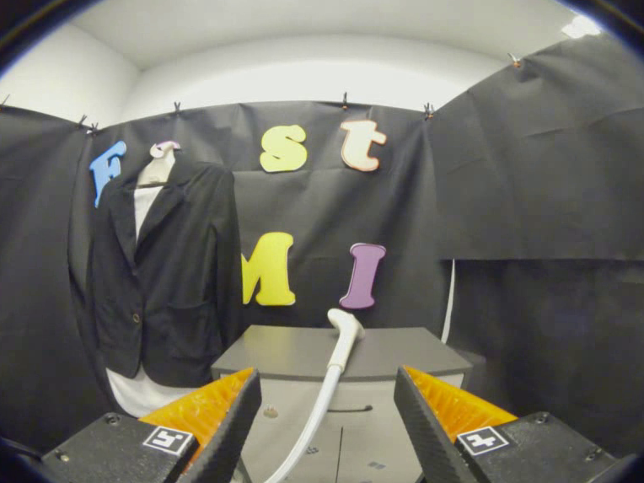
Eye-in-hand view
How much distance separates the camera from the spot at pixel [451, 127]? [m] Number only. 0.903
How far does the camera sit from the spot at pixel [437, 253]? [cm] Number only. 103.2
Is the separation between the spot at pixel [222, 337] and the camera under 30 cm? No.
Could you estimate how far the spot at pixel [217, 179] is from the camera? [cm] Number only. 64.9
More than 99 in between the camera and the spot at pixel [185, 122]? No.
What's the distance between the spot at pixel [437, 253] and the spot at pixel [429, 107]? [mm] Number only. 840
